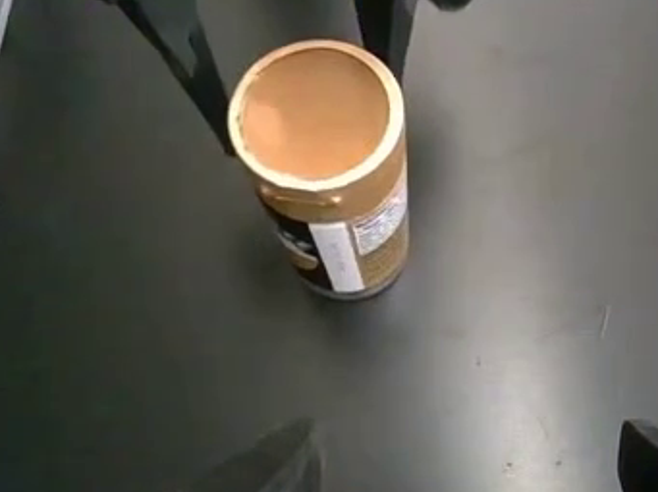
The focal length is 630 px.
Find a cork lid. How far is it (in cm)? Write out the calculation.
Pixel: (317, 110)
Edge pixels: (230, 115), (402, 115)
Span in the image = 402 - 230 = 172 px
True span ≈ 5.5 cm
Depth = focal length · true span / span in the image = 630 · 5.5 / 172 = 20.1 cm
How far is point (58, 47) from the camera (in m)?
0.352
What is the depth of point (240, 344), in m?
0.300
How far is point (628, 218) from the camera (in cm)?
31.9
